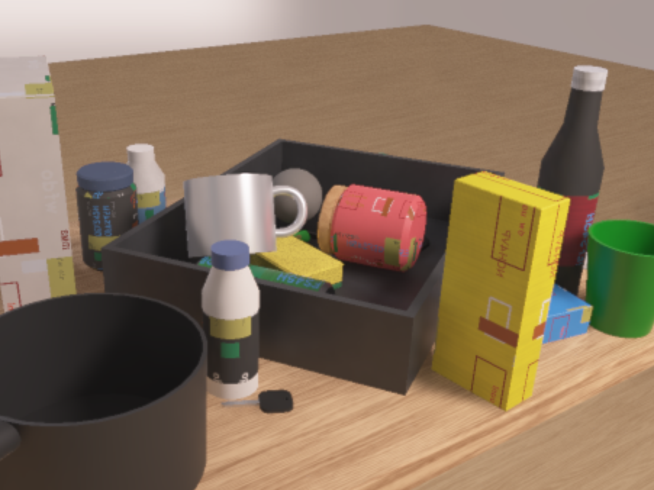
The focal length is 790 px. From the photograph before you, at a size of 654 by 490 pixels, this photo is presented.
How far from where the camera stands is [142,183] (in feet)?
2.900

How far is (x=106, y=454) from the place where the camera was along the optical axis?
0.469 m

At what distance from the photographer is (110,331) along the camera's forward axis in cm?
61.5

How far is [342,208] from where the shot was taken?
840 mm

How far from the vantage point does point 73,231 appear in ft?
3.104

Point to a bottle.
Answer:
(576, 171)

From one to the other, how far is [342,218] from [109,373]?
0.312 m

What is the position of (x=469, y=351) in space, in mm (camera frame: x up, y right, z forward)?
(-89, 118, 663)

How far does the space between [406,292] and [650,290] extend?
0.231 m

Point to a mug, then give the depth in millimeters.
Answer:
(237, 212), 755 millimeters

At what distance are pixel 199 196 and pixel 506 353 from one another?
0.322 meters

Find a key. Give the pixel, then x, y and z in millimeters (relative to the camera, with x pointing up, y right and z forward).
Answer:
(267,402), at (-128, -48, 639)

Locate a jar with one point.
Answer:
[105,208]

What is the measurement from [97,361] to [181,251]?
250 mm

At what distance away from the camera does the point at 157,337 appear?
0.608 m

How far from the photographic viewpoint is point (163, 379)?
2.035 feet

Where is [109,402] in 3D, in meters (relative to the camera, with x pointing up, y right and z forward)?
(-0.127, -0.176, 0.627)

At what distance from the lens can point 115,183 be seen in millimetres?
810
